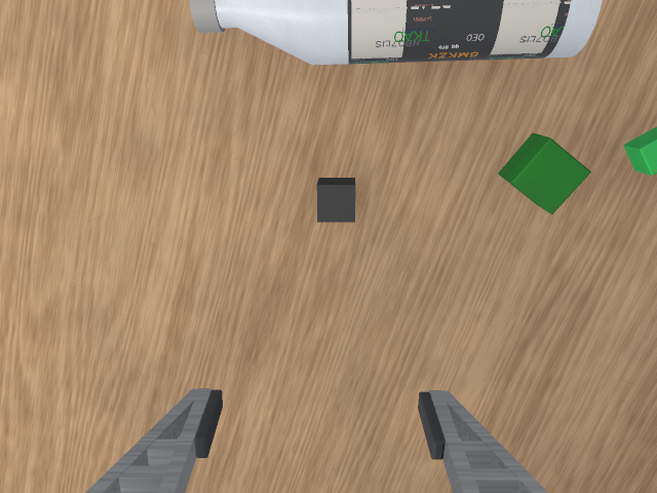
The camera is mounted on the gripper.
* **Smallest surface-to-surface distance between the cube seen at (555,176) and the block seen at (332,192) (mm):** 94
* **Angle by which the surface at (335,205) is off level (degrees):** 0
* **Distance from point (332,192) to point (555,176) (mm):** 135
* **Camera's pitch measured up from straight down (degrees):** 18
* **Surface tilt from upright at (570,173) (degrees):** 90
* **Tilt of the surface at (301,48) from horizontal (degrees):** 61
